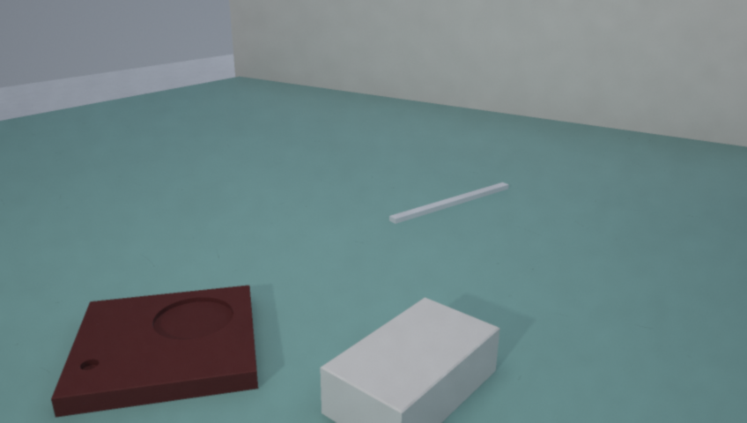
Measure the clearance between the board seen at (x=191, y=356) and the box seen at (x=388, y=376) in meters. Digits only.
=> 0.040
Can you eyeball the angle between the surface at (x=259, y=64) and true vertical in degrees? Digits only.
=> 0
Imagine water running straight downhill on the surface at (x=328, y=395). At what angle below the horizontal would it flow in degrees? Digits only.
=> 90
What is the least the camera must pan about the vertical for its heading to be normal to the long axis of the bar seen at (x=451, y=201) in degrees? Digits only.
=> 38
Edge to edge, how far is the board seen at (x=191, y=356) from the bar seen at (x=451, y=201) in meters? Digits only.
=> 0.167
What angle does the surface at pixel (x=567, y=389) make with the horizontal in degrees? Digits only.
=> 0
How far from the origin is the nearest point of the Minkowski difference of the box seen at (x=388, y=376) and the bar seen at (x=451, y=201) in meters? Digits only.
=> 0.176
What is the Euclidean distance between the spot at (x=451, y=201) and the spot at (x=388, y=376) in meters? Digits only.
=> 0.303
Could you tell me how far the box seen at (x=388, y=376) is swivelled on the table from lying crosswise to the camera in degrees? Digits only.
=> 50
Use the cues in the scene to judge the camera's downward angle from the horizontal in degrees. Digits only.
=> 22
